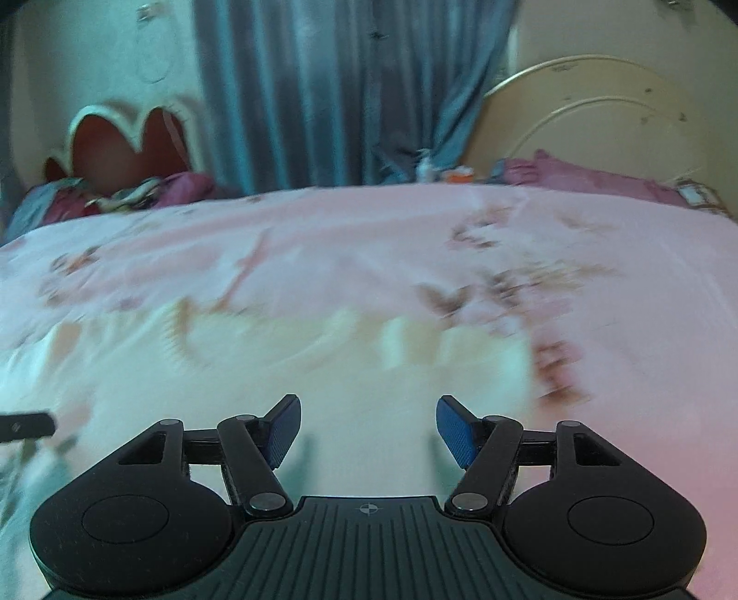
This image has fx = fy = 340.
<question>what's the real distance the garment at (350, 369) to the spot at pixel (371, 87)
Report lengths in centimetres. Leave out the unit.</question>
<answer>132.3</answer>
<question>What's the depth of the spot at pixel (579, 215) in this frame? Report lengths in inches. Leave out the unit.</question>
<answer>14.9</answer>
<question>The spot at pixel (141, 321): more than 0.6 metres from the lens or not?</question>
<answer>No.</answer>
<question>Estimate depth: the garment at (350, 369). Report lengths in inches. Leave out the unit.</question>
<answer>9.0</answer>
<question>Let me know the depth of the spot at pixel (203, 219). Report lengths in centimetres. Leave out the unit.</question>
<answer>41.4</answer>
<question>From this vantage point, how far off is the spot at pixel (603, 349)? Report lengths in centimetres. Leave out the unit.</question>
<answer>22.7</answer>
